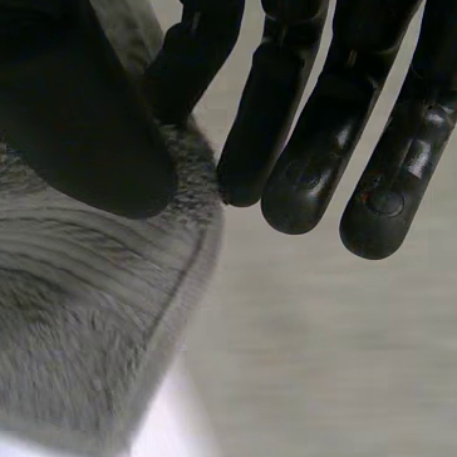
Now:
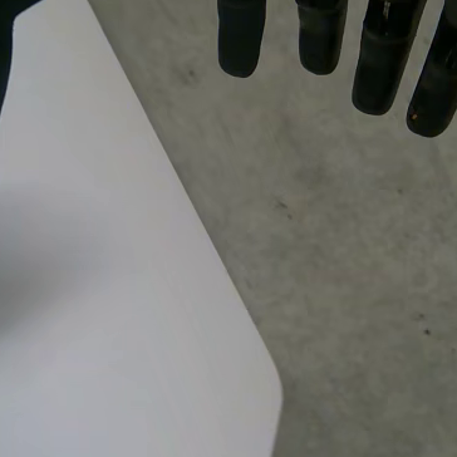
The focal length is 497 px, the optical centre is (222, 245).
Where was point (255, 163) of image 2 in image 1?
[211, 308]
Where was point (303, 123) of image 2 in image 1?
[261, 272]
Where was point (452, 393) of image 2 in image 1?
out of view
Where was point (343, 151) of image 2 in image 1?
[301, 304]
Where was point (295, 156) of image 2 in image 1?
[252, 304]
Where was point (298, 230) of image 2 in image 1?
[252, 382]
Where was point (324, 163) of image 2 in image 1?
[281, 315]
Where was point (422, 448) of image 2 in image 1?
out of view
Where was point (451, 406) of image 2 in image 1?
out of view
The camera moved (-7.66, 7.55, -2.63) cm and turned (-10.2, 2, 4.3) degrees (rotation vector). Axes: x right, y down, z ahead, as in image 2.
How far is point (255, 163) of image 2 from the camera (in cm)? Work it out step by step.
Match in image 1: (211, 308)
Lens distortion: small
Without the rotation = (211, 308) rotated by (10.2, -2, -4.3) degrees = (195, 221)
Shift in x = 195 - 255 = -60 px
Pixels from centre = 195 - 222 = -27 px
Depth = (focal length × move right - pixels from centre × move ahead) / shift = (497 × (-7.66) - (-27) × (-2.63)) / (-60) = (-3807.02 - 71.01) / (-60) = -3878.03 / (-60) = 64.6 cm
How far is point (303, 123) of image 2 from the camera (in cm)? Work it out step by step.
Match in image 1: (261, 272)
Lens distortion: small
Without the rotation = (261, 272) rotated by (10.2, -2, -4.3) degrees = (242, 181)
Shift in x = 242 - 303 = -61 px
Pixels from centre = 242 - 222 = 20 px
Depth = (focal length × move right - pixels from centre × move ahead) / shift = (497 × (-7.66) - 20 × (-2.63)) / (-61) = (-3807.02 - (-52.6)) / (-61) = -3754.42 / (-61) = 61.5 cm
